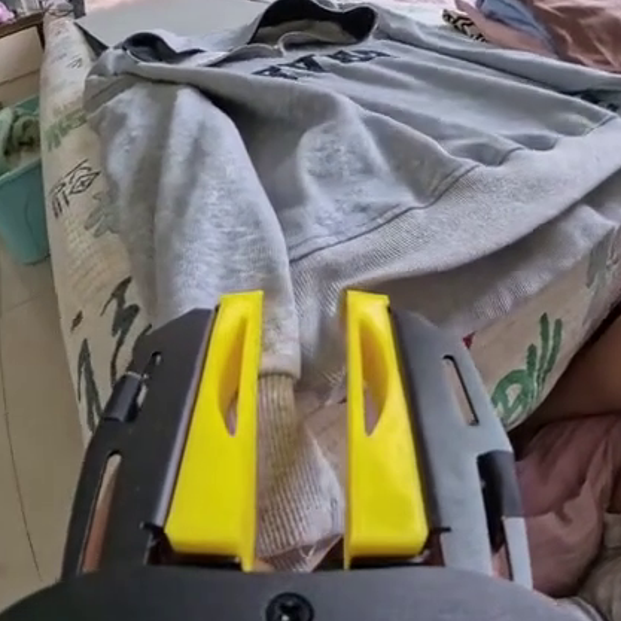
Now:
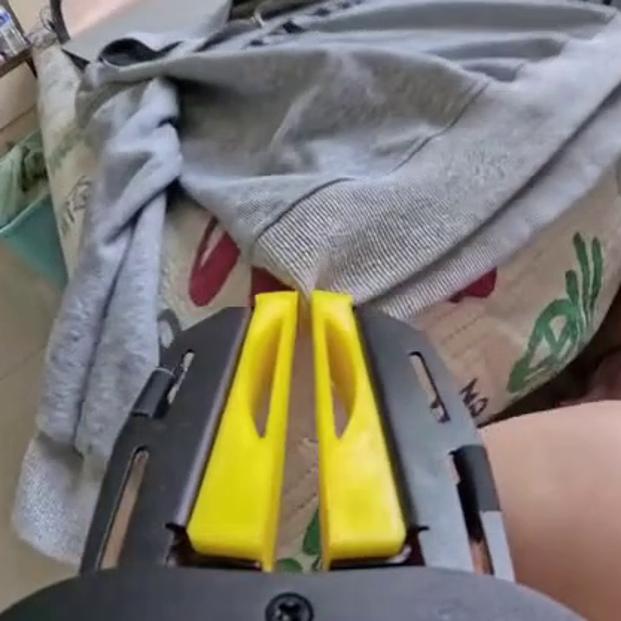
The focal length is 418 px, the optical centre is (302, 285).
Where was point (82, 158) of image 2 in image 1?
[85, 142]
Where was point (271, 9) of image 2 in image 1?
[295, 41]
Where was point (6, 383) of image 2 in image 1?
out of view
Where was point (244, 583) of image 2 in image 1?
on the gripper
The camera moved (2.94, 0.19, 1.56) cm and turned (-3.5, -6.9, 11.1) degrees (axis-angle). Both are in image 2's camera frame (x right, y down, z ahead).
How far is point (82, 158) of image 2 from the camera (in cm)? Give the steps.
Same point in image 1: (85, 142)
Lens distortion: too large to triangulate
Depth ~ 43.9 cm
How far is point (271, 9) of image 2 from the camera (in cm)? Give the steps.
Same point in image 1: (295, 41)
Lens distortion: too large to triangulate
Depth ~ 54.9 cm
